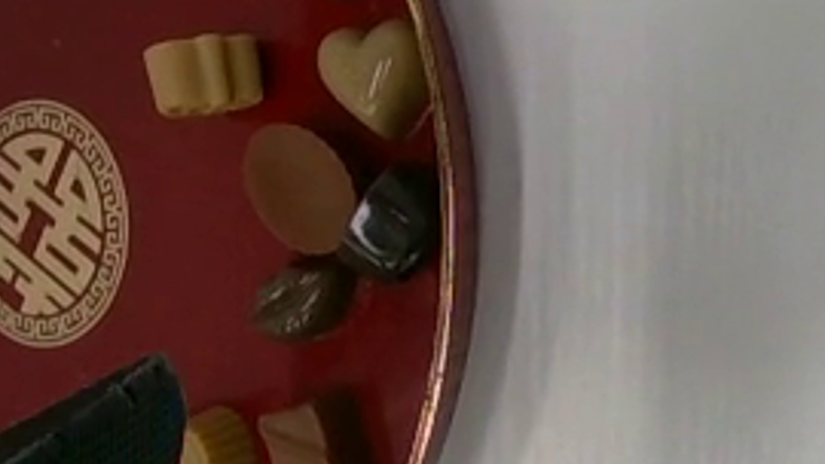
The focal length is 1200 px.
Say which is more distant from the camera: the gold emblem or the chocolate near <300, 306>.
The gold emblem.
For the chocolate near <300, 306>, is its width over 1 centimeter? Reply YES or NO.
YES.
